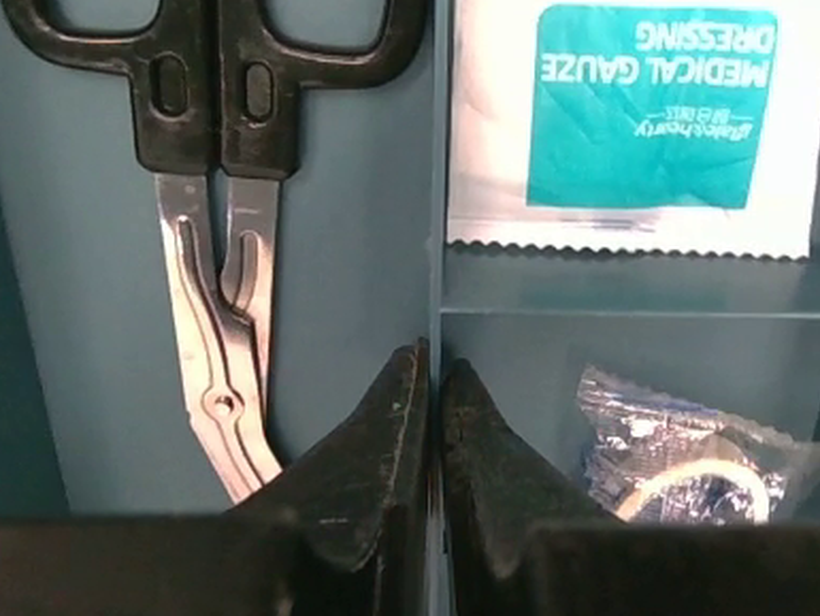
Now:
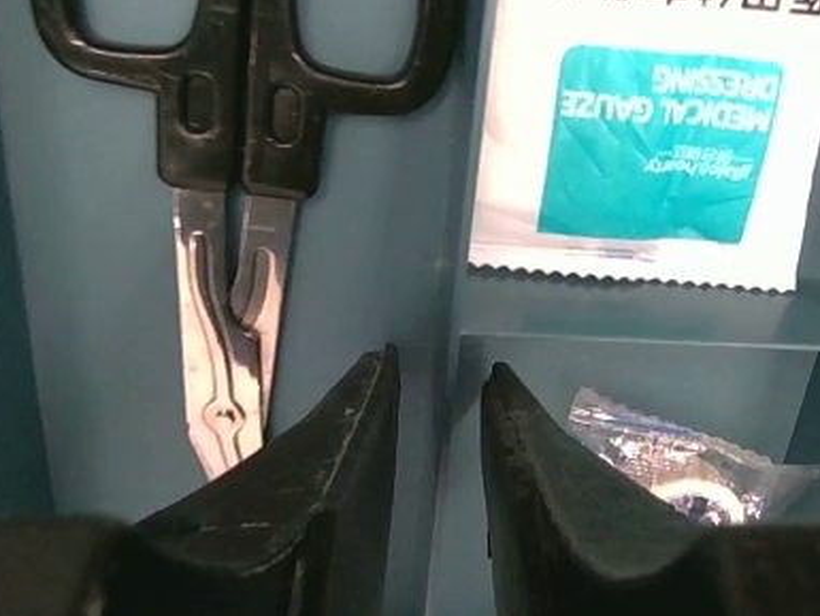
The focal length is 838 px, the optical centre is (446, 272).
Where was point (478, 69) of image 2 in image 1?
[441, 30]
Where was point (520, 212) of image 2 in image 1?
[508, 184]
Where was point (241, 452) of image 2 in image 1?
[243, 440]
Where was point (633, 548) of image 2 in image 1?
on the gripper
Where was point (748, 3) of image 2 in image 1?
out of view
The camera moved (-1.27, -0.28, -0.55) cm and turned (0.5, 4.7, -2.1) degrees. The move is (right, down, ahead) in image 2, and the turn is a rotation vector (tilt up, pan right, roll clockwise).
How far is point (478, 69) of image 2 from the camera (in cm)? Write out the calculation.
Match in image 1: (441, 30)
Lens distortion: small
Without the rotation = (441, 30) rotated by (-0.5, -4.7, 2.1) degrees = (381, 36)
Disparity in x = 381 - 478 = -97 px
Pixels from centre = 381 - 446 = -65 px
Depth = (focal length × move right - pixels from centre × move ahead) / disparity = (838 × (-1.27) - (-65) × (-0.55)) / (-97) = (-1064.26 - 35.75) / (-97) = -1100.01 / (-97) = 11.3 cm
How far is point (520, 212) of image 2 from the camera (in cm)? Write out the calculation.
Match in image 1: (508, 184)
Lens distortion: small
Without the rotation = (508, 184) rotated by (-0.5, -4.7, 2.1) degrees = (442, 193)
Disparity in x = 442 - 520 = -78 px
Pixels from centre = 442 - 446 = -4 px
Depth = (focal length × move right - pixels from centre × move ahead) / disparity = (838 × (-1.27) - (-4) × (-0.55)) / (-78) = (-1064.26 - 2.2) / (-78) = -1066.46 / (-78) = 13.7 cm
